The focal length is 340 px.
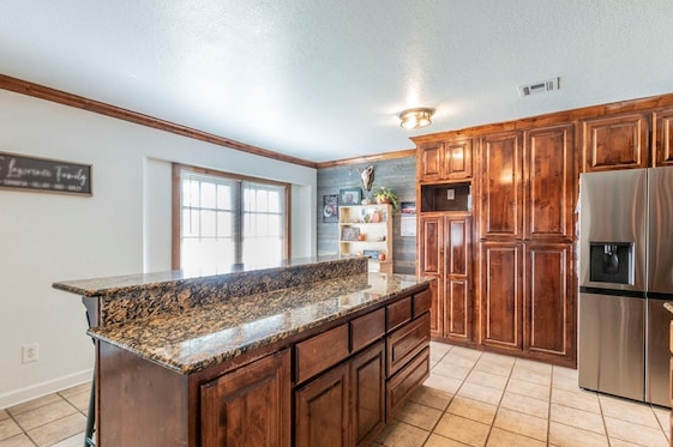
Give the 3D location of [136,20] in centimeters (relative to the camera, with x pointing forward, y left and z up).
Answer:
(175, 105, 105)

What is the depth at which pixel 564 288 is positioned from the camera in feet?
10.8

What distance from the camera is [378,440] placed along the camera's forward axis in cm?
212

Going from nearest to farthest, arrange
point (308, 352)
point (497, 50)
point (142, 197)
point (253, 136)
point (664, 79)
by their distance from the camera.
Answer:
point (308, 352), point (497, 50), point (664, 79), point (142, 197), point (253, 136)

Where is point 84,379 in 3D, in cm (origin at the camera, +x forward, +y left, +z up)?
(277, 216, -133)

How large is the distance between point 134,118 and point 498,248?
3793 millimetres

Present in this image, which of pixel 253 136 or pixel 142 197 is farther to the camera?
pixel 253 136

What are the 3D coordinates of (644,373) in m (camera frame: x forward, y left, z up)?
(2.67, -2.32, -1.13)

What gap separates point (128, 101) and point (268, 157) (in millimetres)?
2022

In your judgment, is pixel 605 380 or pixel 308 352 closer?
pixel 308 352

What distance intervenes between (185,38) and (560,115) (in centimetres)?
323

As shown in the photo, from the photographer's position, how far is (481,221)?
3.71 meters

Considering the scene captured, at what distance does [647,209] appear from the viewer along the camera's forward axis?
2.68 metres

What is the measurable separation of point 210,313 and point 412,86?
2145 mm

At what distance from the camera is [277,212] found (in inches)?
200

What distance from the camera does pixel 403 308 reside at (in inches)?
91.0

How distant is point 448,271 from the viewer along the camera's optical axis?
3875 mm

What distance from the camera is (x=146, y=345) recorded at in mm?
1124

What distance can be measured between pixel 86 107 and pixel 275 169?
2.37 metres

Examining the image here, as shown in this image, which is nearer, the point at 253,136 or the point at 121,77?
the point at 121,77

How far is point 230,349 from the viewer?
1097 mm

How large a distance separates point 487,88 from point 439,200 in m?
1.77

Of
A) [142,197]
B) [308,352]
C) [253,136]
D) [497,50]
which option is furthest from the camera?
[253,136]
